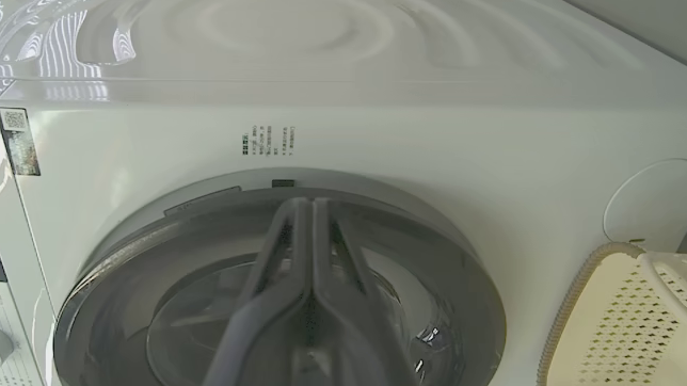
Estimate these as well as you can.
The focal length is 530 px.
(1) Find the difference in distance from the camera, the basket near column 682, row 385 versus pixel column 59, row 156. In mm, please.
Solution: 209 millimeters
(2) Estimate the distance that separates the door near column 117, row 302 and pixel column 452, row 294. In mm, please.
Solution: 330 millimeters
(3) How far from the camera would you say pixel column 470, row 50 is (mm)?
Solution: 613 millimeters
